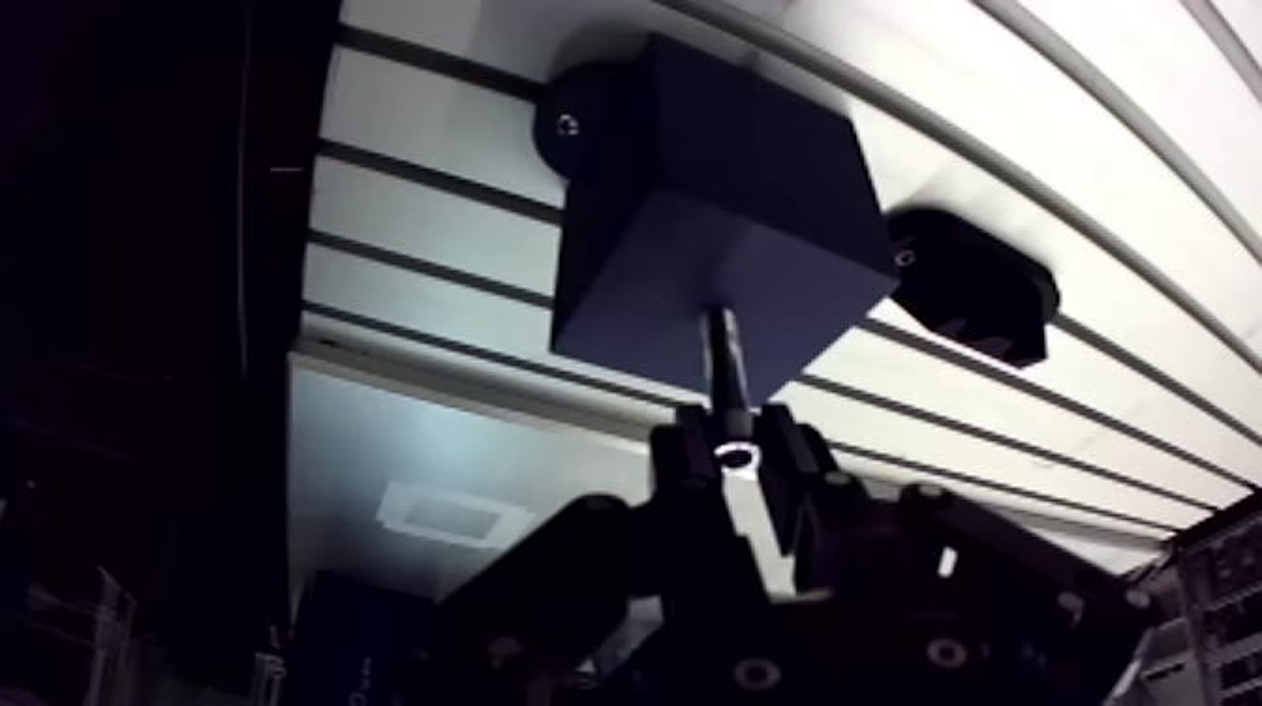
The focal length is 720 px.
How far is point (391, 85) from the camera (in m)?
0.22
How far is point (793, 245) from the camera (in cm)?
17.4
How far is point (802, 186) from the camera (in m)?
0.18
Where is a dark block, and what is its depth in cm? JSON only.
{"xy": [725, 211], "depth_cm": 16.6}
